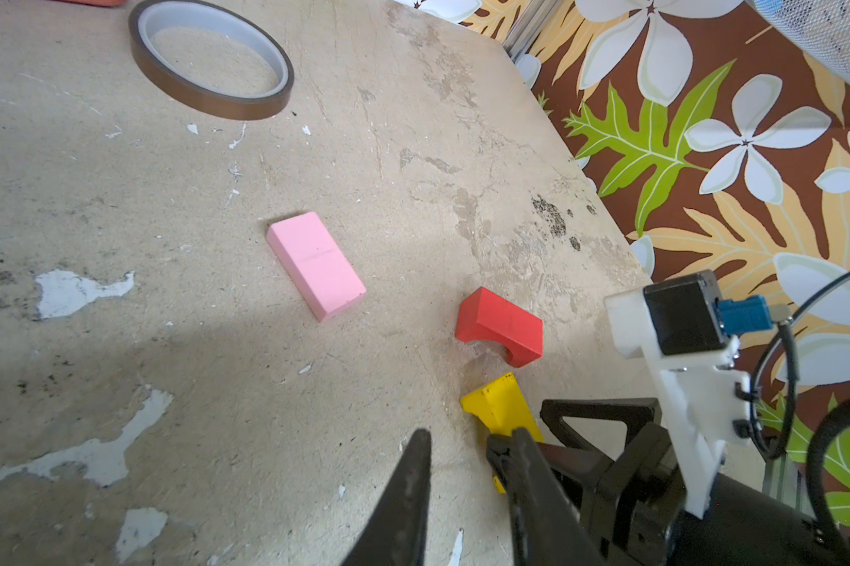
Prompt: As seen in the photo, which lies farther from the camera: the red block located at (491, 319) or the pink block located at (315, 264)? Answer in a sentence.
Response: The red block lies farther out.

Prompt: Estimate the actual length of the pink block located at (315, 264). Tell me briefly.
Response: 63 mm, roughly.

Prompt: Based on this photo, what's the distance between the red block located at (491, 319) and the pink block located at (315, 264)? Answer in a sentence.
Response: It's about 119 mm.

